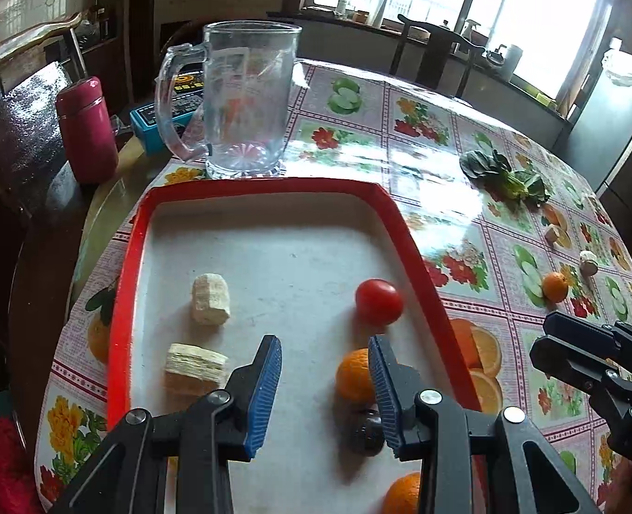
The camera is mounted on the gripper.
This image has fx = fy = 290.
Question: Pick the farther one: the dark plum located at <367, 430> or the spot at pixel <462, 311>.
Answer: spot at pixel <462, 311>

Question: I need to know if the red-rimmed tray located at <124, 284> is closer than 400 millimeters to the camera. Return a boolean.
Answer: true

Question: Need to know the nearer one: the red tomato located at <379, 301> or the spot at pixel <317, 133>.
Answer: red tomato located at <379, 301>

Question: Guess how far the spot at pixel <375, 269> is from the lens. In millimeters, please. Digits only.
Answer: 225

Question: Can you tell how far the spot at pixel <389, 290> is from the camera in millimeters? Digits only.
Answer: 184

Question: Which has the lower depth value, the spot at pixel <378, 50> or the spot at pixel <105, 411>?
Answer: spot at pixel <105, 411>

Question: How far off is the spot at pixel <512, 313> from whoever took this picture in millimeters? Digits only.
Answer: 225

